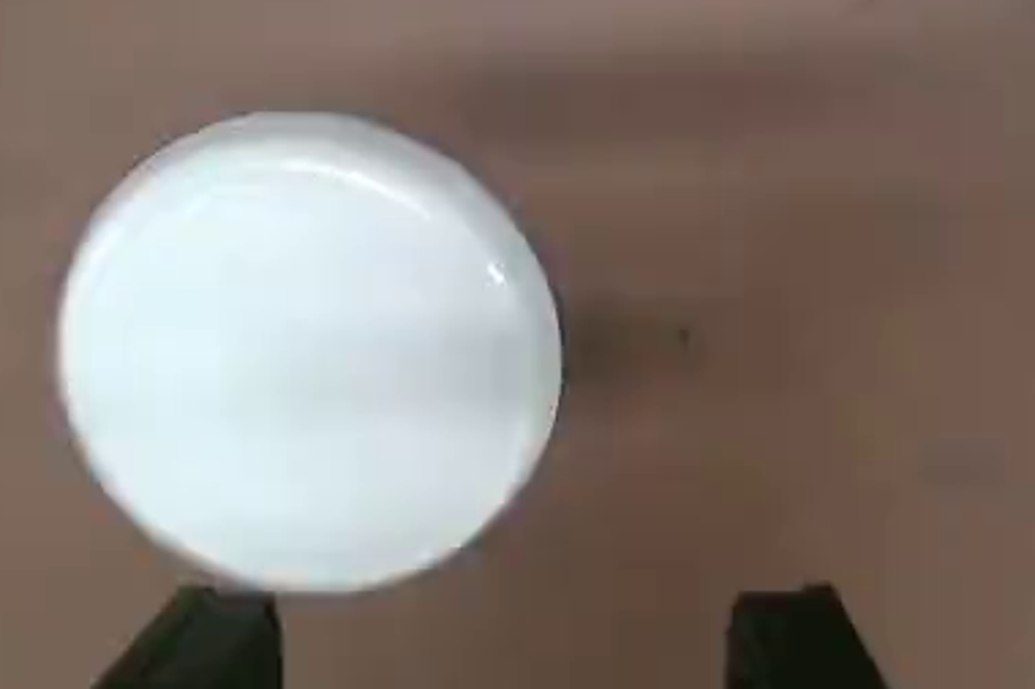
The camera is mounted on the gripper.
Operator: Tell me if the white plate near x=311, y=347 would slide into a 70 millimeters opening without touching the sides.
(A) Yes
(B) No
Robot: (B) No
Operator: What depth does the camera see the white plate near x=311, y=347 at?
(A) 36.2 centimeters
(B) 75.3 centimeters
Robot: (A) 36.2 centimeters
